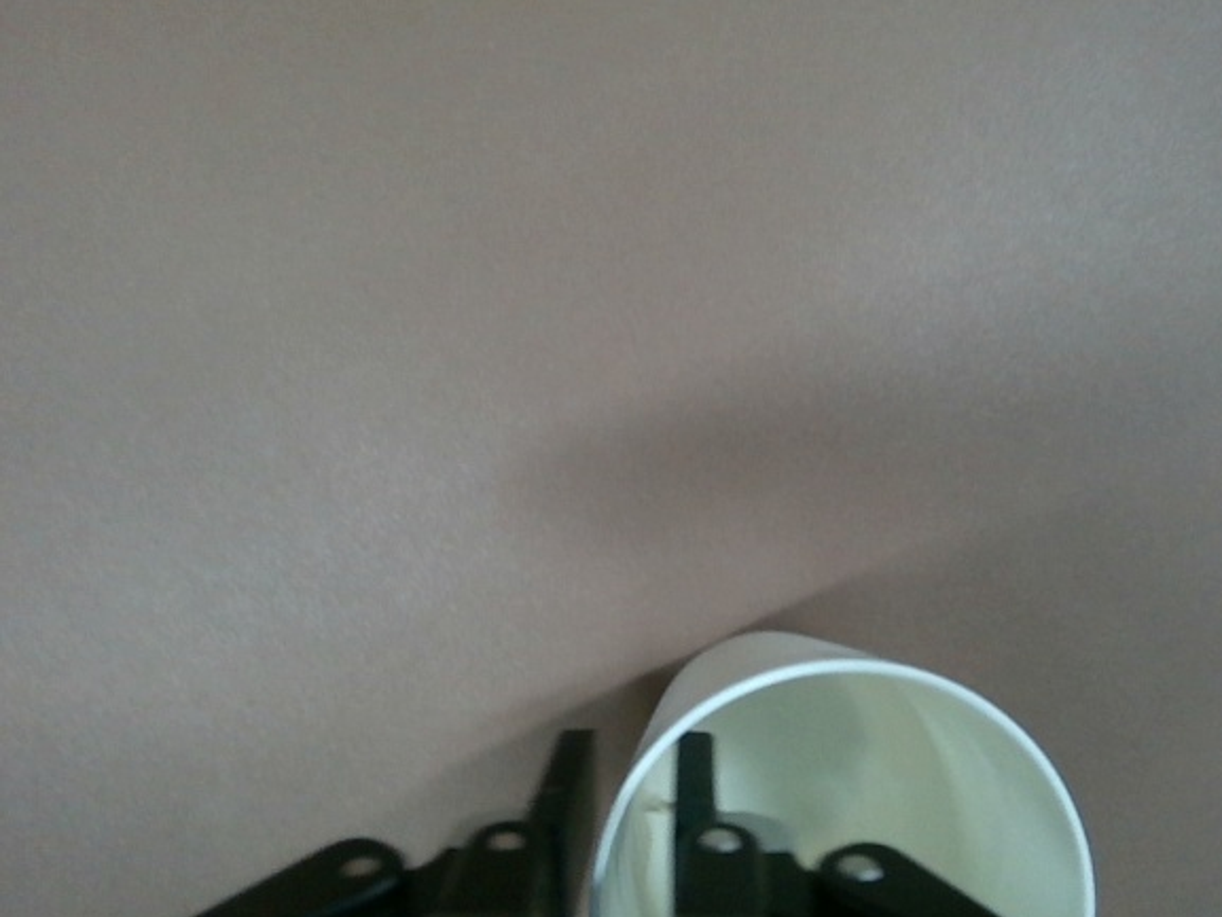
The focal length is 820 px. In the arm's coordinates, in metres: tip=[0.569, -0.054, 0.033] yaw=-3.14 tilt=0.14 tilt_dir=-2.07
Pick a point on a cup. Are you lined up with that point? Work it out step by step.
Cup: pixel (843, 748)
Spot straight below the gripper: (632, 808)
Offset right in the image ≈ 0.050 m
Offset up in the image ≈ 0.003 m
Image right, in the arm's axes = (cos(yaw), sin(yaw)) = (cos(-3.14), sin(-3.14)) = (-1.000, -0.002)
Image up, in the arm's axes = (-sin(yaw), cos(yaw)) = (0.002, -1.000)
Move = offset right · image right + offset up · image up = 0.050 · (-1.000, -0.002) + 0.003 · (0.002, -1.000) = (-0.050, -0.003) m
Goal = tip + move = (0.569, -0.054) + (-0.050, -0.003) = (0.519, -0.057) m
Distance to move = √((-0.050)² + (-0.003)²) = 0.050 m
Lined up (within 0.02 m)? 0.050 ≥ 0.02, so no
